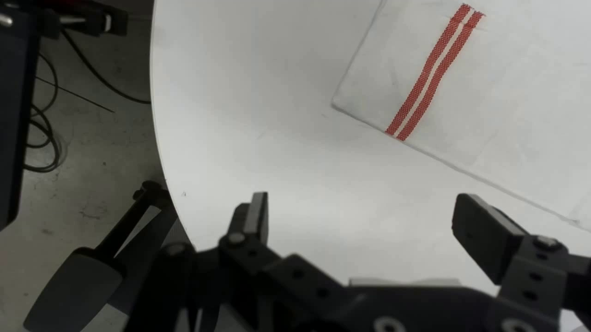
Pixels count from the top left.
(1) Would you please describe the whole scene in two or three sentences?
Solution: A white cloth with a pair of red stripes lies flat on a white table with a curved edge, seen from above. The dark jaws of a gripper are spread open at the bottom of the view. Beyond the table's edge on the left, there is a grey floor with black cables and some dark equipment.
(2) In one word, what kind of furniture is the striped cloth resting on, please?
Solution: Table
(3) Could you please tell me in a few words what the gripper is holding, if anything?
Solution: Nothing; it's empty
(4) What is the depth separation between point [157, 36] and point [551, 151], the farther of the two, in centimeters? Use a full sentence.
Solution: Measured from the camera, point [551, 151] sits behind point [157, 36] by 5.3 cm.
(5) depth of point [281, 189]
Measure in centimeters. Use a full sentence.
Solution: Point [281, 189] appears at a camera distance of 39.5 cm.
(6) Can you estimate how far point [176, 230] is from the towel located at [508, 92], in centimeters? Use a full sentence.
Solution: Going straight from the towel located at [508, 92] to point [176, 230] covers 58.1 cm.
